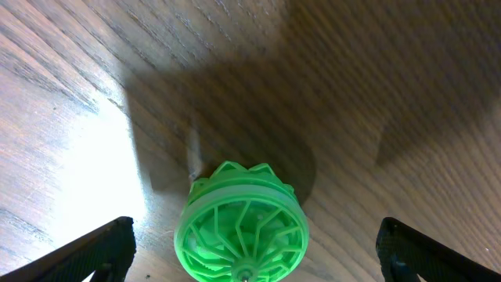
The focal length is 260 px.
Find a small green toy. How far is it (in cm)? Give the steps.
Pixel: (243, 233)
Edges: (179, 221), (306, 221)
Size in the image = 306 - 179 = 127 px
Real size ≈ 4.7 cm
Depth = focal length · real size / size in the image = 260 · 4.7 / 127 = 9.6 cm
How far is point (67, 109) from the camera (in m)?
0.096
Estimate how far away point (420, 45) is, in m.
0.097
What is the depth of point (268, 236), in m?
0.093
